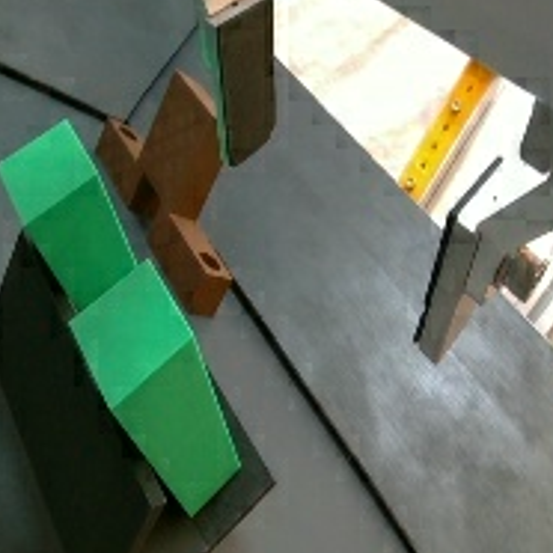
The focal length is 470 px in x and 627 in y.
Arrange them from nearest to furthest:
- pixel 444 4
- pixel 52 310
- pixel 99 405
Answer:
1. pixel 444 4
2. pixel 99 405
3. pixel 52 310

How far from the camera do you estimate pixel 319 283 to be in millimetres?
441

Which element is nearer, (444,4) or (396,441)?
(444,4)

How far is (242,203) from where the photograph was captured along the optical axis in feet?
1.610

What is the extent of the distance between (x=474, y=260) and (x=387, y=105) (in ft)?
1.675

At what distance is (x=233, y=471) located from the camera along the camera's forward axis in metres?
0.223

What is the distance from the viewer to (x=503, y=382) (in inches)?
15.35

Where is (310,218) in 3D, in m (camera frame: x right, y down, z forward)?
(0.035, -0.044, 0.480)

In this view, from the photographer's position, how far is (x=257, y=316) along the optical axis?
0.432 meters

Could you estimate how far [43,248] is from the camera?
184mm

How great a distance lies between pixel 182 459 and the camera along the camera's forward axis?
184 millimetres

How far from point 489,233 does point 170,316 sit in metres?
0.098

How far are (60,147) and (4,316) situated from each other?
0.232ft

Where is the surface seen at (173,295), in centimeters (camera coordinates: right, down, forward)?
(-8.0, 1.2, 37.1)

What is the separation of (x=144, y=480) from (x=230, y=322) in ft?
0.794

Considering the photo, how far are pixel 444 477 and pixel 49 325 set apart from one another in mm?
293

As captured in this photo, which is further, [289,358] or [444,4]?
[289,358]

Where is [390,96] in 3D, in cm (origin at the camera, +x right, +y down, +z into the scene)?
(14.2, -16.6, 57.8)

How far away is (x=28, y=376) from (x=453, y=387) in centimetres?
32.0

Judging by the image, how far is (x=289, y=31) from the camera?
642mm

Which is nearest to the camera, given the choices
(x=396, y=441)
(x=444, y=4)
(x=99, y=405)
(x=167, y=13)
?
(x=444, y=4)

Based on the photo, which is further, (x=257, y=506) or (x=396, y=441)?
(x=396, y=441)

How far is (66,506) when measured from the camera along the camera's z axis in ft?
0.597
